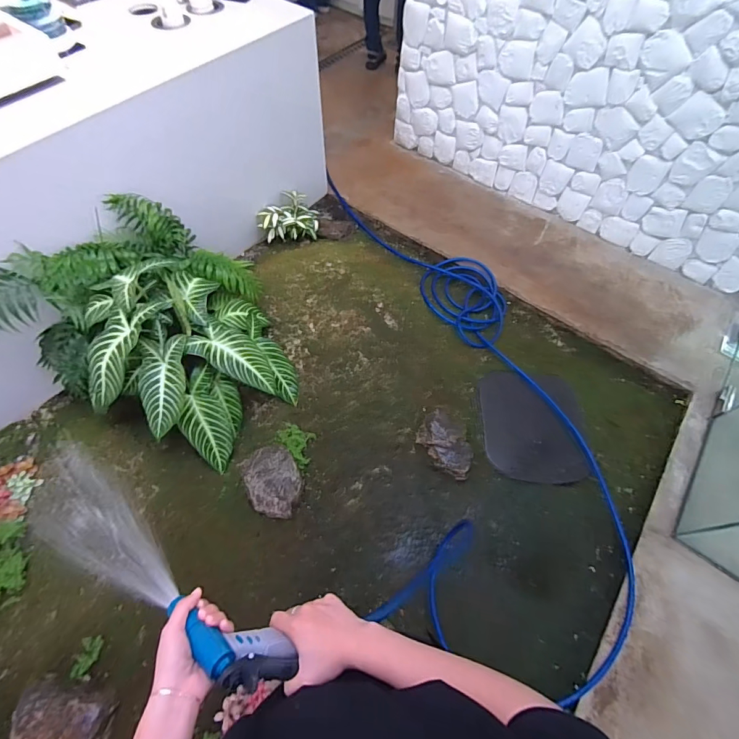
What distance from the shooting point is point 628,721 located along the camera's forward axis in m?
1.035

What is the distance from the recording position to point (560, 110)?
165.3 centimetres

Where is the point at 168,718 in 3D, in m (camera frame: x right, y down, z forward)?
(-0.190, 0.330, 0.371)

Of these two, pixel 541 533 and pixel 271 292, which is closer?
pixel 541 533

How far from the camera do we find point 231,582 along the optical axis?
118.4cm

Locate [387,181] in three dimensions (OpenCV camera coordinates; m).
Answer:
(0.096, -0.996, 2.073)

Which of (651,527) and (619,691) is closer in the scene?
(619,691)

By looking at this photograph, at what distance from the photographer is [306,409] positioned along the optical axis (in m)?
1.403

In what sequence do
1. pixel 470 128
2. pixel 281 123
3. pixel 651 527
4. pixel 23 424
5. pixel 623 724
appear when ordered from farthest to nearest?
pixel 470 128
pixel 281 123
pixel 23 424
pixel 651 527
pixel 623 724

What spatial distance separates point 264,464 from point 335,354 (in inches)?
17.84

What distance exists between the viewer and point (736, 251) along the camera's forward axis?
1.548 metres

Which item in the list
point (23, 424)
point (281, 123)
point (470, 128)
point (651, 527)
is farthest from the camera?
point (470, 128)

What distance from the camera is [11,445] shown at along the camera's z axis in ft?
4.460

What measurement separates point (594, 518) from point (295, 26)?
2.046 metres

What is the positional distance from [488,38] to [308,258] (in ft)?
3.913

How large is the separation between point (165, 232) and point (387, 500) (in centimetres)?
122.3

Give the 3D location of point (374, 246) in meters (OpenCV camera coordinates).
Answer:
(0.025, -0.594, 1.889)

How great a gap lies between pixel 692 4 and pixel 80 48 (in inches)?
76.89

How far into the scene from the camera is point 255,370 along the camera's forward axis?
51.99 inches

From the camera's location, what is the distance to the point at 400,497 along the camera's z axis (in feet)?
4.455

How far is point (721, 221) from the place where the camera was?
1.532 meters

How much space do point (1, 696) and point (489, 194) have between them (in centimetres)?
260.0

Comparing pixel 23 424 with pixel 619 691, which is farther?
pixel 23 424
